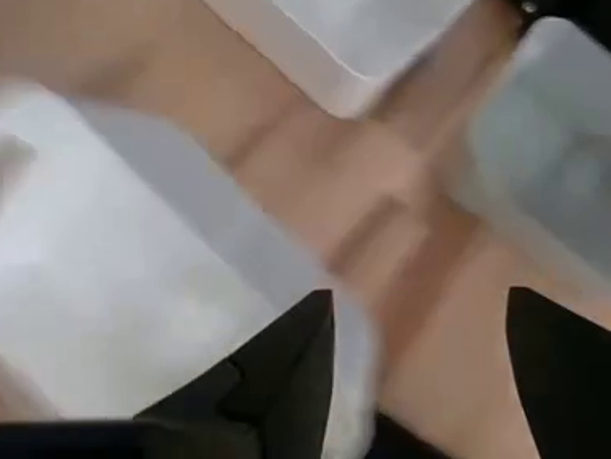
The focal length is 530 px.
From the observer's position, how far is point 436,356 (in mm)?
363

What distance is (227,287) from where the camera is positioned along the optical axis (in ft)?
1.16

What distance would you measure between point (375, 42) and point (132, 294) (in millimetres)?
246

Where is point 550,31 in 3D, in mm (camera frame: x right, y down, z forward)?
(176, -143, 352)

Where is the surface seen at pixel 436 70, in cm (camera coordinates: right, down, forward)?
(10.9, -13.2, 41.9)

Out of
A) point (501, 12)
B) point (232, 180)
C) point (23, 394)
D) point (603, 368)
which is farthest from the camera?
point (501, 12)

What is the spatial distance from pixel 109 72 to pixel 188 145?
75mm

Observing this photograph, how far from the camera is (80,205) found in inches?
13.93

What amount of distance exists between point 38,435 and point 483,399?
369 mm

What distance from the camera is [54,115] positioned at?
36.4cm

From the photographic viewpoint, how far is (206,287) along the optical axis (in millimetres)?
350

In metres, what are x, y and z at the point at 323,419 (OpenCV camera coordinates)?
(0.003, 0.032, 0.090)

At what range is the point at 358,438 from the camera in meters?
0.34

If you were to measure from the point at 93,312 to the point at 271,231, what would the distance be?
12.0 centimetres

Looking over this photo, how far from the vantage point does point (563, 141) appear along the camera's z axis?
0.42 m

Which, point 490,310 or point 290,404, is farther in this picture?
point 490,310

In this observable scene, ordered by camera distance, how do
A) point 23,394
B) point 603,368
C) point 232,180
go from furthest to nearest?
point 232,180 > point 23,394 > point 603,368

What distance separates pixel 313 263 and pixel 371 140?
10.6 cm

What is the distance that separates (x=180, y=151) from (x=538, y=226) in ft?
0.82

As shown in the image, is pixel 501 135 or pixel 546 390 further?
pixel 501 135

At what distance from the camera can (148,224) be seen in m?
0.36

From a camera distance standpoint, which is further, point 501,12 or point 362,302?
point 501,12

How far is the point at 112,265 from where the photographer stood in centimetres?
34.8
